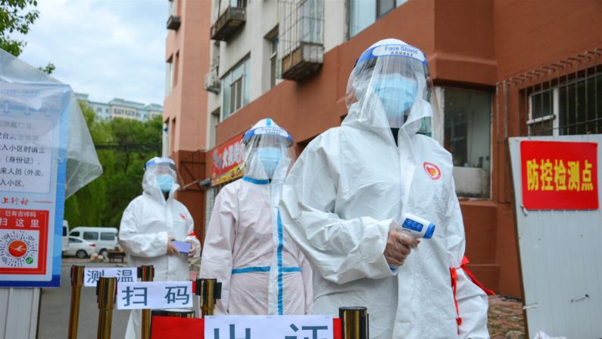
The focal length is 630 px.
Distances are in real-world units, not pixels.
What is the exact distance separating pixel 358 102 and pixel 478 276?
657 centimetres

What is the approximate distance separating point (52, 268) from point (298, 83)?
10.00 metres

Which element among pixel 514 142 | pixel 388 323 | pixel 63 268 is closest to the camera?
pixel 388 323

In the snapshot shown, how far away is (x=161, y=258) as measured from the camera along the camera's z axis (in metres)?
6.39

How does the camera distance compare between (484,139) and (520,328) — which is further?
(484,139)

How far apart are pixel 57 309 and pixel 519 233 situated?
28.3ft

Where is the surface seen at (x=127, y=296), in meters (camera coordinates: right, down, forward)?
(-0.95, 0.69, 3.44)

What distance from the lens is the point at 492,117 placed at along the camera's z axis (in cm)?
926

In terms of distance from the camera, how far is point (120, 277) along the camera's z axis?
15.9ft

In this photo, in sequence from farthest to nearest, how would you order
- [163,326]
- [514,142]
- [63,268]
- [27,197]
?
[63,268], [514,142], [27,197], [163,326]

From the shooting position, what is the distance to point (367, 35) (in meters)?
10.8

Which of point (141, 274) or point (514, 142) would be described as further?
point (514, 142)

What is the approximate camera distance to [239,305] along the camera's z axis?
4453mm

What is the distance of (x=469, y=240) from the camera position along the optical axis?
887 centimetres

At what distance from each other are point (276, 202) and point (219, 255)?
2.04 ft

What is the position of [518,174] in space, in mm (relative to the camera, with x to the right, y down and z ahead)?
(1997, 49, 5797)

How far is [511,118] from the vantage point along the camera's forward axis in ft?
28.7

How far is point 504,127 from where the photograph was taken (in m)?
8.77

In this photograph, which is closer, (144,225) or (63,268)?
(144,225)

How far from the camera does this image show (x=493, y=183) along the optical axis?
907cm

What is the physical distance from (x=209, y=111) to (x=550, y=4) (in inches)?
662

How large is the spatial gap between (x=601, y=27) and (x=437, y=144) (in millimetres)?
5486

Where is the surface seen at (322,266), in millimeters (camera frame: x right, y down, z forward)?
(85, 377, 2453)
